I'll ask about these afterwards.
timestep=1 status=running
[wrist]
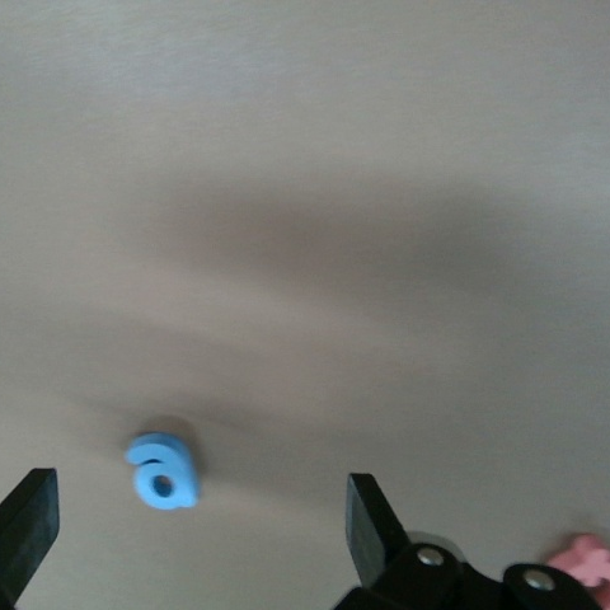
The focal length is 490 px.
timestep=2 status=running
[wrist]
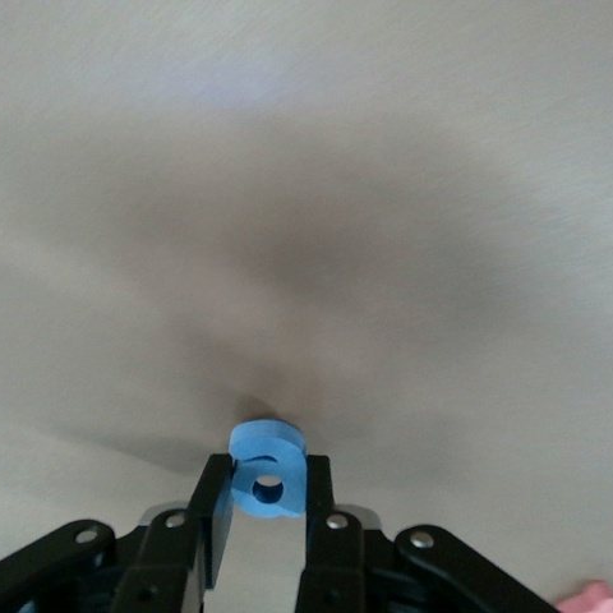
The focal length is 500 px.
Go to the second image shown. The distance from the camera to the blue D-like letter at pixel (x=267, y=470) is 15.0 centimetres.
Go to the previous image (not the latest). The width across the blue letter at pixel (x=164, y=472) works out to 2.6 centimetres.
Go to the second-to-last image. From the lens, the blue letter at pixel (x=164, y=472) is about 20.2 centimetres away.
